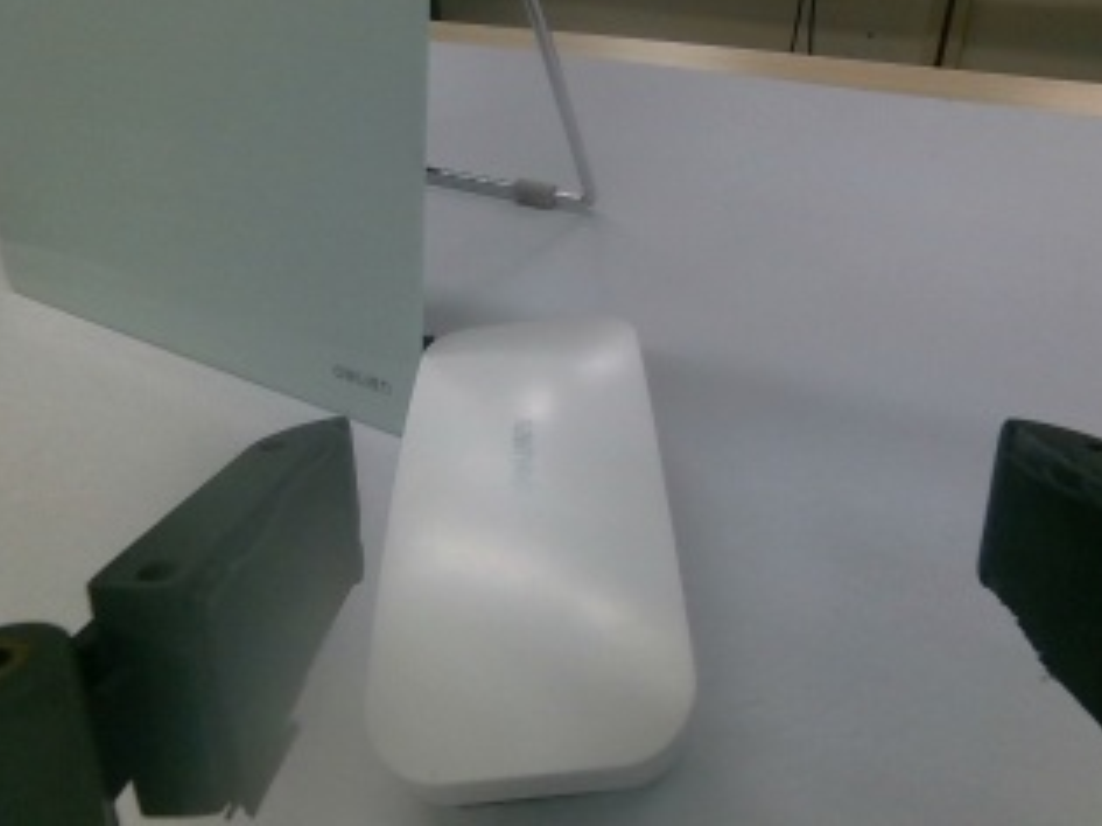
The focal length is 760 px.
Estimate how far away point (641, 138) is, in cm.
37.3
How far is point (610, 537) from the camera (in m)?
0.160
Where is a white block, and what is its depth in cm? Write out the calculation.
Position in the image: (537, 565)
Endpoints: (379, 575), (671, 545)
Size in the image = √((671 − 379)² + (575 − 545)²) = 294 px
True size ≈ 6.0 cm
Distance from the camera = focal length × true size / size in the image = 760 × 6.0 / 294 = 15.5 cm
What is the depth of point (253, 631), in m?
0.068
